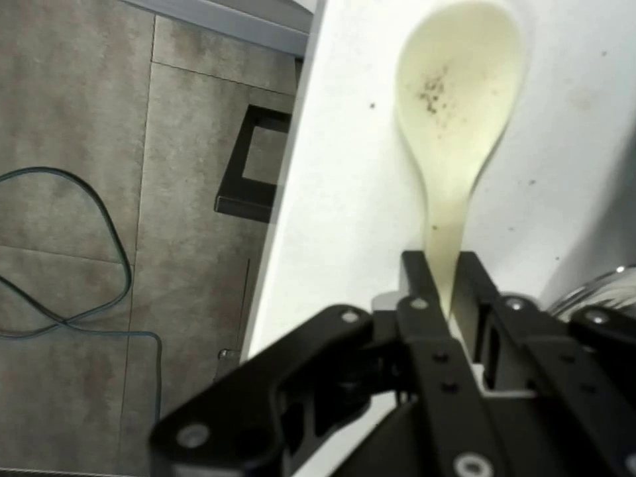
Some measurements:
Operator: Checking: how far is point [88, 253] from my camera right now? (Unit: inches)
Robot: 44.4 in
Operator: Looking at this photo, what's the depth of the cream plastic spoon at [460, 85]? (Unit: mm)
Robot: 139 mm
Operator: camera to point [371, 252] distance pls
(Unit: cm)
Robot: 16.5 cm
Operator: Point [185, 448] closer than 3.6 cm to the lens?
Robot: no
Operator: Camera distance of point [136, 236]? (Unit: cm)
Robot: 111.4 cm
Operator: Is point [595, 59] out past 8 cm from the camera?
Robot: yes
